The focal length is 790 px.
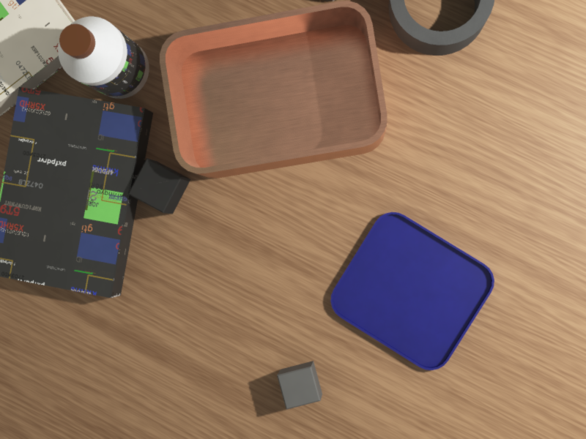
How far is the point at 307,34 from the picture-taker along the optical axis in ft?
2.764

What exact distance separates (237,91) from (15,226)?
276 millimetres

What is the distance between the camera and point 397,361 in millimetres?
832

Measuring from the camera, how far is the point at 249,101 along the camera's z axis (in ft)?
2.780

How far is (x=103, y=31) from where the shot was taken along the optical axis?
75.8cm

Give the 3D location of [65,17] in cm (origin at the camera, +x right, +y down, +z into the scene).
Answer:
(-24.1, -21.5, 83.9)

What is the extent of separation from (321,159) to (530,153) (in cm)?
21.7

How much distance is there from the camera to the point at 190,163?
31.85 inches

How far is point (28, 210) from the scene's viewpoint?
0.837 meters

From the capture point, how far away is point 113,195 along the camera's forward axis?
828mm

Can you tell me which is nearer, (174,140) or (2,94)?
(174,140)

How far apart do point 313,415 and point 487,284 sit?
229 mm

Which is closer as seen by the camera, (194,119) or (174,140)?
(174,140)

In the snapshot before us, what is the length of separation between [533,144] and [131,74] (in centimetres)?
42.2

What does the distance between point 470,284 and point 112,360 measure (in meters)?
0.393

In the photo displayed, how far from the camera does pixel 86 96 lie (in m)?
0.868

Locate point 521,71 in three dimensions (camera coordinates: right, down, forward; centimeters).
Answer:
(23.8, -15.4, 82.4)

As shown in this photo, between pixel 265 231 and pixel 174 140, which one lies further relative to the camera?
pixel 265 231

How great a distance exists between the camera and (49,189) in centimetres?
83.5

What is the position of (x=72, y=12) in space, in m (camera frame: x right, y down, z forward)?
(-0.243, -0.228, 0.870)

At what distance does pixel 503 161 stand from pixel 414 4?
0.622 ft
